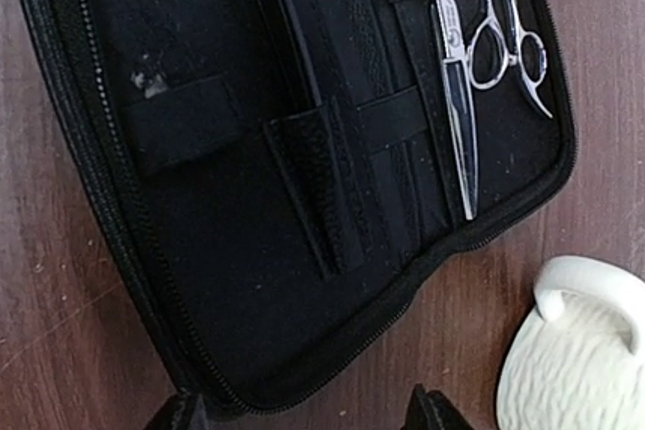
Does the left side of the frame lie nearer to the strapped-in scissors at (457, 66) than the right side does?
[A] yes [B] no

B

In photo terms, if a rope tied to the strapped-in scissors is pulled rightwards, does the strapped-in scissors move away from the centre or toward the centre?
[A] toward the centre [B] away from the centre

B

